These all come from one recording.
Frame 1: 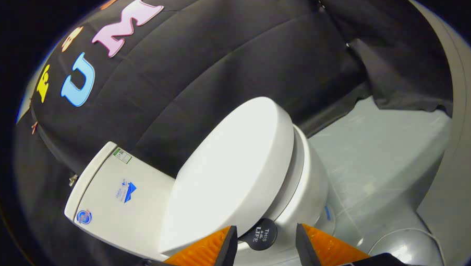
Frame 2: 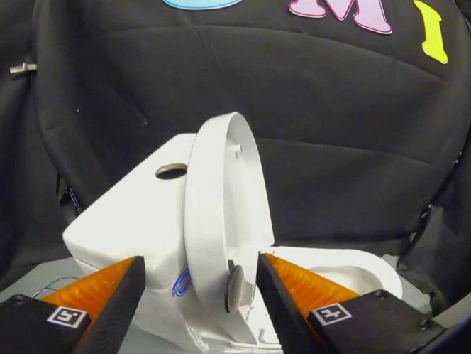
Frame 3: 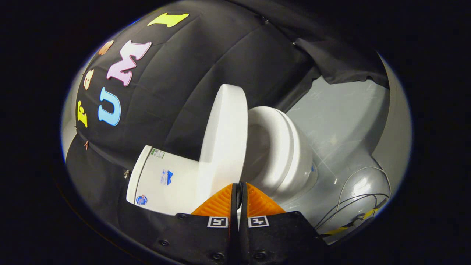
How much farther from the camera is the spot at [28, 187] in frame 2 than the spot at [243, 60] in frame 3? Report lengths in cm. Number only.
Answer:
10.9
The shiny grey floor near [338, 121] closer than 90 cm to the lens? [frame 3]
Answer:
yes
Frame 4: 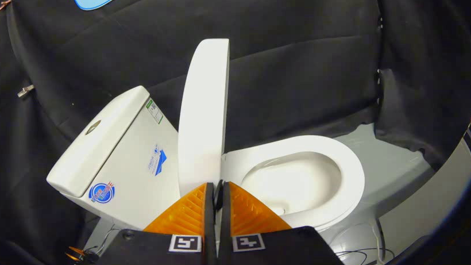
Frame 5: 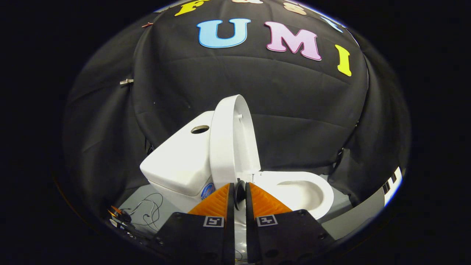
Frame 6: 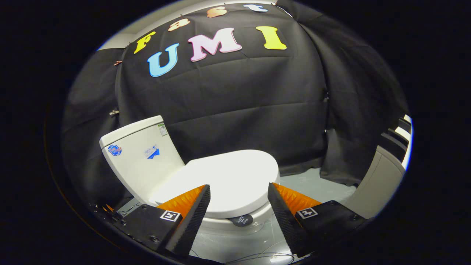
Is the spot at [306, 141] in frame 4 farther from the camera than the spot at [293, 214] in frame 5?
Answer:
yes
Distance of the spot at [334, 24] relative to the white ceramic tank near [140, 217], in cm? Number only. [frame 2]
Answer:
74.8
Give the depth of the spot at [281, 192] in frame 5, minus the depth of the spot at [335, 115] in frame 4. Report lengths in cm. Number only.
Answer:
-39.2
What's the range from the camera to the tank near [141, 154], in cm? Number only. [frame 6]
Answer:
35.8
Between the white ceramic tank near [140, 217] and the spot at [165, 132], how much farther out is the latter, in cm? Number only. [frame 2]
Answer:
49.2
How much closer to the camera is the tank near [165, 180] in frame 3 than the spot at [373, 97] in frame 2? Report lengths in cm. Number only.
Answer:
22.0
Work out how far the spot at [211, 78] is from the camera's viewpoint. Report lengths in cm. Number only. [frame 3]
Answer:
57.5
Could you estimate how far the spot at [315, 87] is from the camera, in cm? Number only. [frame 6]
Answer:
64.4
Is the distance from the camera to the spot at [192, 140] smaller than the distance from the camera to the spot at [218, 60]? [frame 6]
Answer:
no
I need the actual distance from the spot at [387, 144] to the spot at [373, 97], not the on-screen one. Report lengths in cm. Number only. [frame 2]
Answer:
20.1
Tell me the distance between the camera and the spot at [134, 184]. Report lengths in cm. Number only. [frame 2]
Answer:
27.3
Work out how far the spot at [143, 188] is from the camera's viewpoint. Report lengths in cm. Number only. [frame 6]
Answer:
29.5
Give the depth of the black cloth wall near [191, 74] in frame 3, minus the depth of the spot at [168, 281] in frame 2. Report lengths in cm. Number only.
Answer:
35.4
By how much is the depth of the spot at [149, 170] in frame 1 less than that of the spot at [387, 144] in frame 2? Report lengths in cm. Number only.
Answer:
18.3
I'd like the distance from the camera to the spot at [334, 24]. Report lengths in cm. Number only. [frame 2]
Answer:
50.1
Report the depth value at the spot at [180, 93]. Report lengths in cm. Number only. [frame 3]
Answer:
58.7
